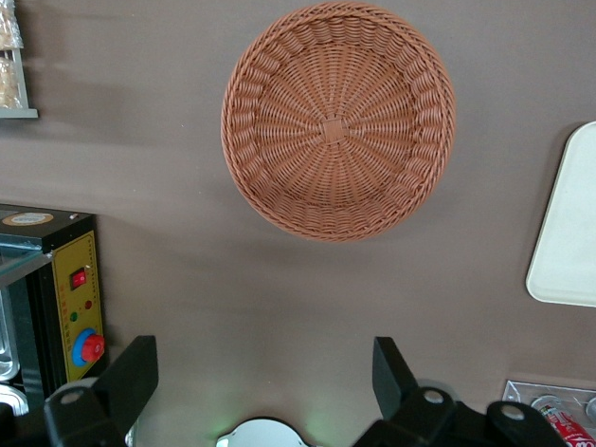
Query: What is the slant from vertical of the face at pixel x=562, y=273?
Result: Roughly 89°
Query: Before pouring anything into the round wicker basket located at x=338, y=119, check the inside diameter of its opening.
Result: Roughly 10.7 in
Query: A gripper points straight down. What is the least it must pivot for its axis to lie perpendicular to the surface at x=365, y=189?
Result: Roughly 3°
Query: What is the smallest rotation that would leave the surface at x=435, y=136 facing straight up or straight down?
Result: Roughly 58°
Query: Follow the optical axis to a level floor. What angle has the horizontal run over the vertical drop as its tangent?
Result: Roughly 18°
